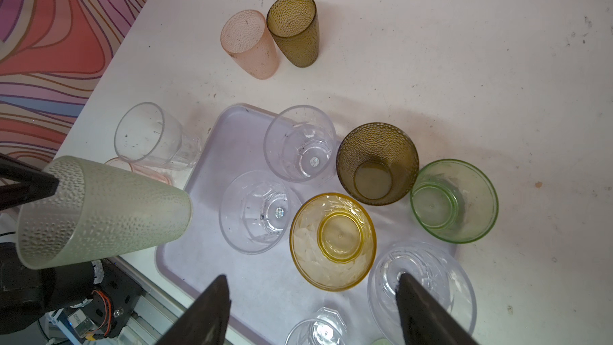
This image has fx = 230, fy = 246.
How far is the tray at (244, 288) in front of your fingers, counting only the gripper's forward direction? 14.4 centimetres
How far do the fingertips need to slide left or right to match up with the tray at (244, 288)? 8.7 centimetres left
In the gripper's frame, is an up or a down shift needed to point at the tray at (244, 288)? down
